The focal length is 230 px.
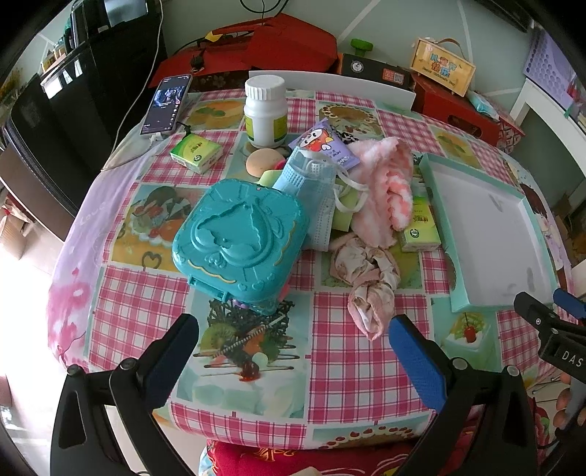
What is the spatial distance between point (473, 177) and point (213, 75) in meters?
0.702

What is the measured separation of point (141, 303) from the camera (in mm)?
192

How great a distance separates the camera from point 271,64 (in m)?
0.385

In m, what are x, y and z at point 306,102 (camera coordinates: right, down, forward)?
(0.027, -0.285, 0.361)

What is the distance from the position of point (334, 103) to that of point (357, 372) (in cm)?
44.4

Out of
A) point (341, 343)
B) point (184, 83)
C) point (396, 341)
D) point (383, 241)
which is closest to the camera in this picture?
point (396, 341)

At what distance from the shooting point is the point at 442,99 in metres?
0.403

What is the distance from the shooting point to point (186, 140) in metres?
0.267

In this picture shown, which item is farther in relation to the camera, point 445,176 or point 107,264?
point 445,176

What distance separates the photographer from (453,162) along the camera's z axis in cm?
27.2

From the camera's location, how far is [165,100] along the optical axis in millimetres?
315

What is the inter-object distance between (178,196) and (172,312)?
145 millimetres

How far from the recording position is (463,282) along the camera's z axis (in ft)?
0.575

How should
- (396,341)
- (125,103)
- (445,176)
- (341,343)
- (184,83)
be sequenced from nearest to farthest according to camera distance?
1. (396,341)
2. (341,343)
3. (445,176)
4. (184,83)
5. (125,103)

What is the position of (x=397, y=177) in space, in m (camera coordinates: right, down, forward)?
(0.113, -0.080, 0.213)

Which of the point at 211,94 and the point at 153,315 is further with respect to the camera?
the point at 211,94

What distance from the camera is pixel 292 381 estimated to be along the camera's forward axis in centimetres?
16.8

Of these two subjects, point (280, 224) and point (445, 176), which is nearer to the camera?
point (280, 224)

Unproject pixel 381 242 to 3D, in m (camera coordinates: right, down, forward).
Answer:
(0.086, -0.009, 0.205)

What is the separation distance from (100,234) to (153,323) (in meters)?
0.159

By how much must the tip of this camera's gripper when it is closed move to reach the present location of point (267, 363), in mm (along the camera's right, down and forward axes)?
(-21, 61, 46)

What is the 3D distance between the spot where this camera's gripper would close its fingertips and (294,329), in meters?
0.071

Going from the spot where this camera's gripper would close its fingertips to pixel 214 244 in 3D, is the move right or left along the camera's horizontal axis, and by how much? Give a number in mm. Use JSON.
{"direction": "left", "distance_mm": 46}

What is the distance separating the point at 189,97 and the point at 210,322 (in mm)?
485

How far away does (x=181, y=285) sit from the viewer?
206 millimetres

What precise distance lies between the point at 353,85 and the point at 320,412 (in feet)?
1.928

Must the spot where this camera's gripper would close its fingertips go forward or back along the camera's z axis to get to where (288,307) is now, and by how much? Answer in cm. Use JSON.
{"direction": "forward", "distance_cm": 7.3}
